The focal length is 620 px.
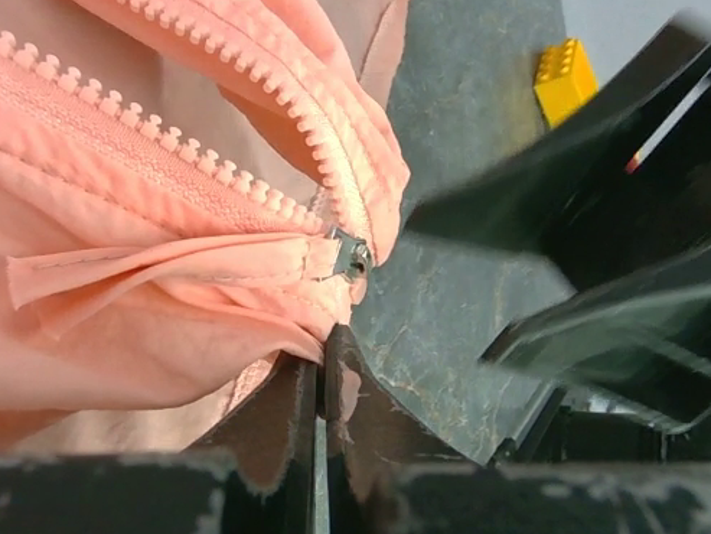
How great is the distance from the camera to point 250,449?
3.13 inches

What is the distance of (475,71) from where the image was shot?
39.9 centimetres

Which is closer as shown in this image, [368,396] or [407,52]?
[368,396]

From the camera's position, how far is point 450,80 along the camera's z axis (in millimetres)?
362

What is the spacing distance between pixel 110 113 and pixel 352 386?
6.4 centimetres

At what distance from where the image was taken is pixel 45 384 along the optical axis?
0.118 m

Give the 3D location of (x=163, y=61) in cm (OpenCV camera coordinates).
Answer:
(-5.4, -5.7, 17.1)

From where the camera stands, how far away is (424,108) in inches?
12.87

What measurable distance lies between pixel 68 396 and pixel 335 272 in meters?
0.059

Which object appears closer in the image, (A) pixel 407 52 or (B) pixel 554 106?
(A) pixel 407 52

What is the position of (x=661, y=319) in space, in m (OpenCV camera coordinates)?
(0.086, 0.015, 0.179)

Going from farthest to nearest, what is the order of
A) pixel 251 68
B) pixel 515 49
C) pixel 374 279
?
pixel 515 49 > pixel 374 279 > pixel 251 68

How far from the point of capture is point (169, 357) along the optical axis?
0.403 ft

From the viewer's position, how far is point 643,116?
0.684 feet

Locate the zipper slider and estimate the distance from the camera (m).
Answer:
(349, 257), 0.138 m

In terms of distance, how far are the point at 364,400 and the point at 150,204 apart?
54mm

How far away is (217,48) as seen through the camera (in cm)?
13.3

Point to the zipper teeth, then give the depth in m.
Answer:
(144, 132), 0.111 m
